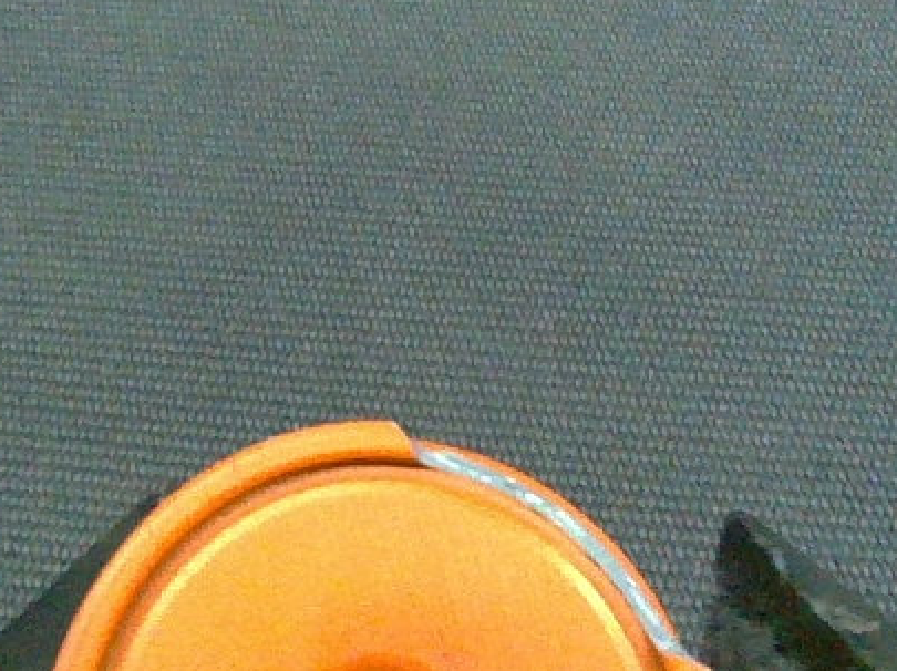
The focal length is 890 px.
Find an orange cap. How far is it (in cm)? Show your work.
Location: (362, 627)
Edge pixels: (74, 624), (669, 624)
Apparent size = 669 − 74 = 595 px
True size ≈ 4.5 cm
Distance = focal length × true size / apparent size = 890 × 4.5 / 595 = 6.7 cm
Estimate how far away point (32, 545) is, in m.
0.143
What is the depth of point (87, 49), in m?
0.189
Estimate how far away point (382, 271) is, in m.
0.164
